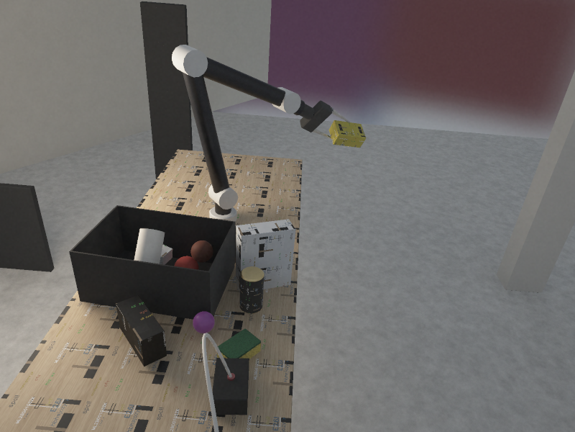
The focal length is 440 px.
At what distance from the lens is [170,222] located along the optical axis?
137.2 centimetres

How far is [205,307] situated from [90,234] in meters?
0.39

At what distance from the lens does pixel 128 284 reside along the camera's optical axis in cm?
117.9

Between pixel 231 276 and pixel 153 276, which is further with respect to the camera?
pixel 231 276

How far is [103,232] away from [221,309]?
1.389 feet

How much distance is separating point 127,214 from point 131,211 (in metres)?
0.02

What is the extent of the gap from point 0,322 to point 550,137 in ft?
10.26

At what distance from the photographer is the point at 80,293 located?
4.010ft

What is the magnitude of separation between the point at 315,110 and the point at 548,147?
1553 millimetres

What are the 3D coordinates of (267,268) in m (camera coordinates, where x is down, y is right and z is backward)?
(0.156, -0.058, -1.300)

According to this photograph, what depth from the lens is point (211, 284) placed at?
3.783ft

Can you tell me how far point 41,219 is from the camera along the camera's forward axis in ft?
8.22

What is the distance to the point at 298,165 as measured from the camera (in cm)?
216.1

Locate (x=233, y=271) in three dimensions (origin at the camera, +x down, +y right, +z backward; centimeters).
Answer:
(17.6, -17.1, -140.4)

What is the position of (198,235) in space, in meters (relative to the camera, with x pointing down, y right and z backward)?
(0.062, -0.281, -1.382)

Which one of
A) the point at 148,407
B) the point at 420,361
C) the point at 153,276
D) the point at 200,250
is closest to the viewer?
the point at 148,407

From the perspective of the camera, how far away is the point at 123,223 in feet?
4.60

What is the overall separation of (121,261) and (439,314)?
2001 millimetres

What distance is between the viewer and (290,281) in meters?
1.36

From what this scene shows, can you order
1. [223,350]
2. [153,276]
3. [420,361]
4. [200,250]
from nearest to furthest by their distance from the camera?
[223,350] < [153,276] < [200,250] < [420,361]

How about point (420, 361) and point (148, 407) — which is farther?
point (420, 361)

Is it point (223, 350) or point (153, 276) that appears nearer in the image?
point (223, 350)

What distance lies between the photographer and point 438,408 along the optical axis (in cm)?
201.7
